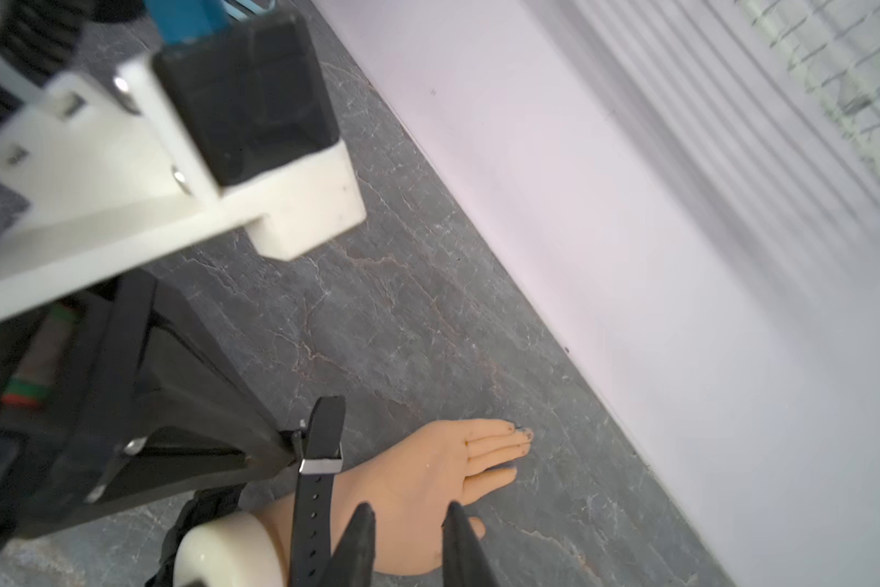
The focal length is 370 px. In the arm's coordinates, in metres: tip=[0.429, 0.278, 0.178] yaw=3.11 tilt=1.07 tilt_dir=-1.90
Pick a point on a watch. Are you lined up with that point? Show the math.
Watch: at (313, 510)
Where the gripper would land if lowered vertically: (330, 534)
Offset right in the image ≈ -0.008 m
Offset up in the image ≈ 0.008 m
Image right, in the arm's axes = (cos(yaw), sin(yaw)) = (cos(3.11), sin(3.11)) = (-1.000, 0.032)
Image up, in the arm's axes = (-sin(yaw), cos(yaw)) = (-0.032, -1.000)
Move = offset right × image right + offset up × image up = -0.008 × (-1.000, 0.032) + 0.008 × (-0.032, -1.000) = (0.008, -0.008) m
New position = tip + move = (0.429, 0.278) + (0.008, -0.008) = (0.437, 0.270) m
Distance to move = √(0.008² + (-0.008)²) = 0.011 m
Lined up (within 0.02 m)? 0.011 < 0.02, so yes
